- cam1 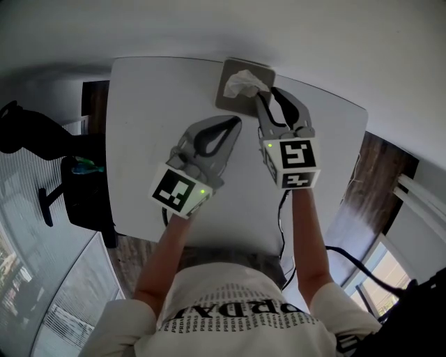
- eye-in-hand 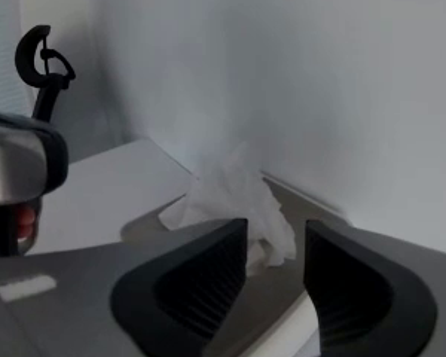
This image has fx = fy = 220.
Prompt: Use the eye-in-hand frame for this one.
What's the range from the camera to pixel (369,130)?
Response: 11.5 cm

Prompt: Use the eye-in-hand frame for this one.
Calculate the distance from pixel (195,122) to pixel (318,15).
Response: 20.9 cm

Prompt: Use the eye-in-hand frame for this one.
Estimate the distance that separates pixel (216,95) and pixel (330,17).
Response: 14.8 cm

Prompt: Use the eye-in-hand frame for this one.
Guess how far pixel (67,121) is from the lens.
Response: 87.4 cm

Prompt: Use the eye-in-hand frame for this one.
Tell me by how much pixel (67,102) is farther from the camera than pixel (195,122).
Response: 55.2 cm

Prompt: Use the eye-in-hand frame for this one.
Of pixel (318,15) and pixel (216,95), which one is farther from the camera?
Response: Pixel (216,95)

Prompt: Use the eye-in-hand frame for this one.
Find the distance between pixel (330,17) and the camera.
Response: 9.6 cm

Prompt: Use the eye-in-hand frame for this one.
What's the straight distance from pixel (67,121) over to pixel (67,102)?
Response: 8.0 cm

